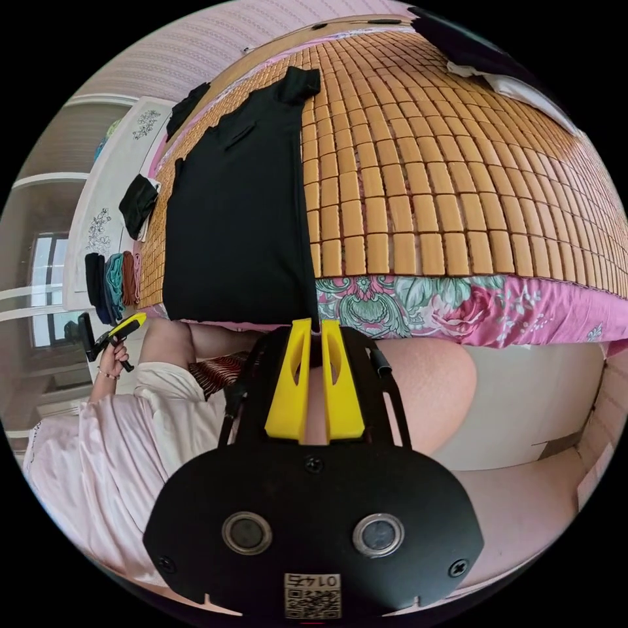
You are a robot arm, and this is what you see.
In this picture, how far from the camera is point x=176, y=294?
[A] 24.6 centimeters
[B] 35.3 centimeters
=> [B] 35.3 centimeters
depth of point x=356, y=238
[A] 62.0 centimeters
[B] 15.6 centimeters
[C] 31.1 centimeters
[D] 123.3 centimeters
=> [B] 15.6 centimeters
Checking: how far is point x=340, y=162 from my camera right now?
[A] 15.3 centimeters
[B] 24.2 centimeters
=> [A] 15.3 centimeters
What's the as-the-crow-flies distance from point x=176, y=294 to point x=356, y=238?
[A] 64.7 centimeters
[B] 41.1 centimeters
[C] 101.9 centimeters
=> [B] 41.1 centimeters
How far apart are point x=302, y=475 and point x=188, y=200 in real space, point to point?
[A] 81.3 centimeters
[B] 50.8 centimeters
=> [B] 50.8 centimeters
